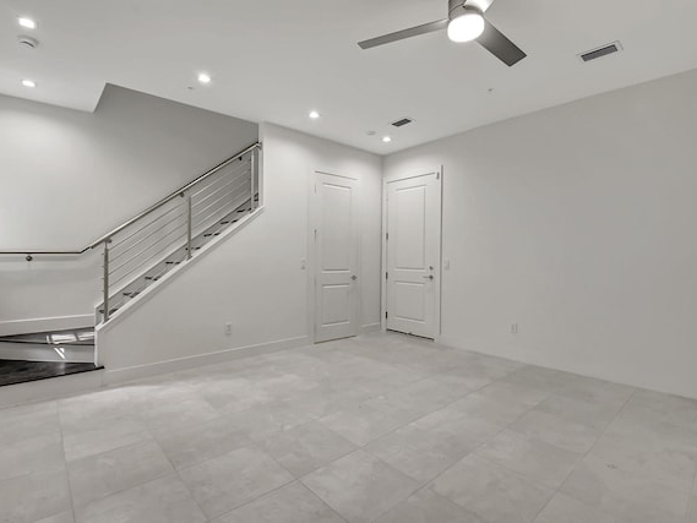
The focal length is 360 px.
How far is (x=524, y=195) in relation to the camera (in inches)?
176

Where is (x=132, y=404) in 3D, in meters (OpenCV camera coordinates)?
(-1.86, 1.23, 3.04)

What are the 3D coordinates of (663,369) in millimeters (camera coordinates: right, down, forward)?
(3012, 1032, 3524)

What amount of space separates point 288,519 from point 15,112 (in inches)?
194

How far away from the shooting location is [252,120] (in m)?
4.63

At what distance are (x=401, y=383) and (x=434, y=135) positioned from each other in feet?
11.3

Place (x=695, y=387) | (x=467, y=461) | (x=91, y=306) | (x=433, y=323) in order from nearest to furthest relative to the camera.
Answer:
1. (x=467, y=461)
2. (x=695, y=387)
3. (x=91, y=306)
4. (x=433, y=323)

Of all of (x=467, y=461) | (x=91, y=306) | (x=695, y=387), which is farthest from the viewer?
(x=91, y=306)

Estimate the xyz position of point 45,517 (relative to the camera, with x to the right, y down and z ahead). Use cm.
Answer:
(-149, 126, 173)

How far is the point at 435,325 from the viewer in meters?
5.32

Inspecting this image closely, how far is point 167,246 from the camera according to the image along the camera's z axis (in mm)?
4823

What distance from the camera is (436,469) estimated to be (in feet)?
7.19

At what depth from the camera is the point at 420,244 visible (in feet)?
18.1

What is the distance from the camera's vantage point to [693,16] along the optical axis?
2596mm

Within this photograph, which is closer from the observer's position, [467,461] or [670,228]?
[467,461]

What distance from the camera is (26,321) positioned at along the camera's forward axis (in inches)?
156

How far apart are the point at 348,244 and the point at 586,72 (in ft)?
11.4

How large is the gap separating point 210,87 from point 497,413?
4.08 metres

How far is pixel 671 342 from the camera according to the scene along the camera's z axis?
348 cm

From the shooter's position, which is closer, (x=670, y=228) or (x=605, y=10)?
(x=605, y=10)

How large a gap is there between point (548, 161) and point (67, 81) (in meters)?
5.20

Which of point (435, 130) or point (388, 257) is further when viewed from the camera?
point (388, 257)

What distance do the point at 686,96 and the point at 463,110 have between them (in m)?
1.98
